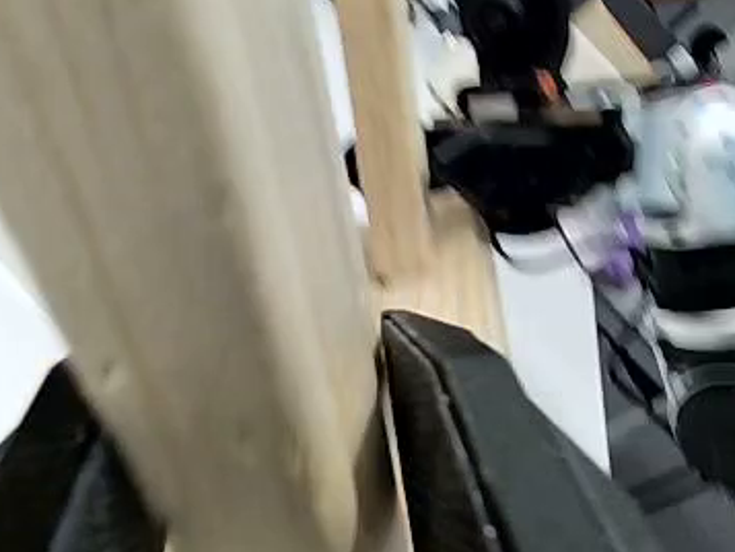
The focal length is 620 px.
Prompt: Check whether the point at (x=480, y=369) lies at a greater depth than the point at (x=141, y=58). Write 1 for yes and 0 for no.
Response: 1

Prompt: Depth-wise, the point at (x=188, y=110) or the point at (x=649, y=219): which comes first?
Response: point at (x=188, y=110)

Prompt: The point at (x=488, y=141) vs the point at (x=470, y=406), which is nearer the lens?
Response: point at (x=470, y=406)

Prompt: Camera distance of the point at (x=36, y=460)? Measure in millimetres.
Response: 59

